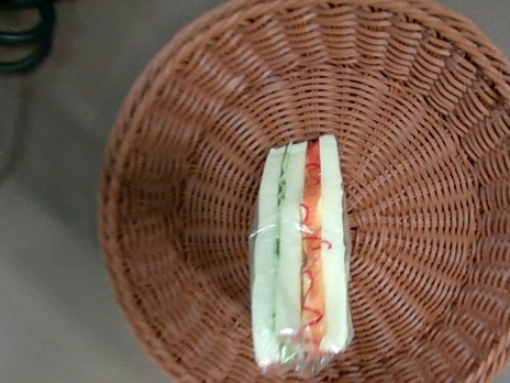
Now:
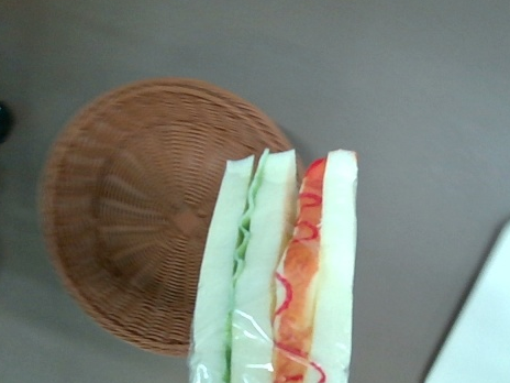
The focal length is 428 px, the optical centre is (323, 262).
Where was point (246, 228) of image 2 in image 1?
moved
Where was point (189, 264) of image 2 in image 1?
hidden
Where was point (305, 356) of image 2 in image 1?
moved
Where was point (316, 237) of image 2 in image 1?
moved
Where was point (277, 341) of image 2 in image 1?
moved
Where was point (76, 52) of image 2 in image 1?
out of view
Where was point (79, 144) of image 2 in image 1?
[227, 41]
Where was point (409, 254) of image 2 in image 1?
out of view
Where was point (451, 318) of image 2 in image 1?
out of view
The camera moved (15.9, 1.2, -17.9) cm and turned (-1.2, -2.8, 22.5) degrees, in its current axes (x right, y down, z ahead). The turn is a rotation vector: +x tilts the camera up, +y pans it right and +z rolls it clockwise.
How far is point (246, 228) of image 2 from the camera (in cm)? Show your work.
In image 1: it moved, so can't triangulate
Depth: about 13.8 cm
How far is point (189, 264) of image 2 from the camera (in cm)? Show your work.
In image 1: hidden, so can't triangulate
Depth: about 49.8 cm
